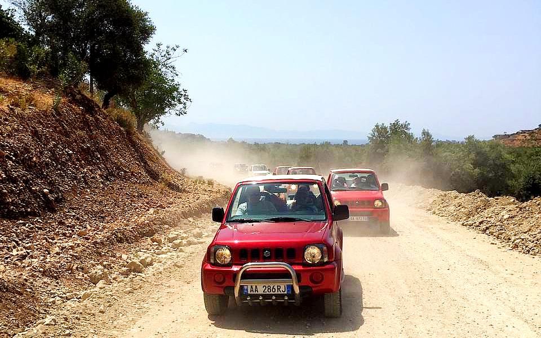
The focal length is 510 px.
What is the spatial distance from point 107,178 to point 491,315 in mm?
10999

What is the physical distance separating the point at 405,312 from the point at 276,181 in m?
2.52

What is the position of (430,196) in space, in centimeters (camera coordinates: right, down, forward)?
(751, 131, 2416)

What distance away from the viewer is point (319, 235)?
6.19 meters

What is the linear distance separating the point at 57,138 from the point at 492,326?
11137mm

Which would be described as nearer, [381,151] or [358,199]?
[358,199]

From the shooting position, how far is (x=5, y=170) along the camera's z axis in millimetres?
10078

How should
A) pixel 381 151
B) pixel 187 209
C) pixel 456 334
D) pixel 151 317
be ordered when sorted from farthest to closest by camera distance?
1. pixel 381 151
2. pixel 187 209
3. pixel 151 317
4. pixel 456 334

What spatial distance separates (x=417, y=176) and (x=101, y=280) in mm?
36614

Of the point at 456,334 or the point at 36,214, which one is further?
the point at 36,214

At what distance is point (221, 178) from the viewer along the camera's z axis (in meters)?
42.3

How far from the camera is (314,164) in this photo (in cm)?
7556

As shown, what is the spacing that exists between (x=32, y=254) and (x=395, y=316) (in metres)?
5.54

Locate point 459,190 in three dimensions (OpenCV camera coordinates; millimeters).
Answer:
(13827, 1550, 37719)

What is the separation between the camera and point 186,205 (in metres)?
16.4

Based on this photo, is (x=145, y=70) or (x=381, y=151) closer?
(x=145, y=70)

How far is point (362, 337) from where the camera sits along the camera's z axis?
18.4 ft

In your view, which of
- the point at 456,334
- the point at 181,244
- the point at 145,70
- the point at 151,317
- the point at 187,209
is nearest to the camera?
the point at 456,334

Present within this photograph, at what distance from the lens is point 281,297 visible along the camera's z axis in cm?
591

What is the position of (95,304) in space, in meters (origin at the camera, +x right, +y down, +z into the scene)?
(-2.40, 1.86, 7.04)

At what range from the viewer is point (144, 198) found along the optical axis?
15.1 metres

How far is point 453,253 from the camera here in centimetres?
1080

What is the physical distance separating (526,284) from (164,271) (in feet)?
19.8
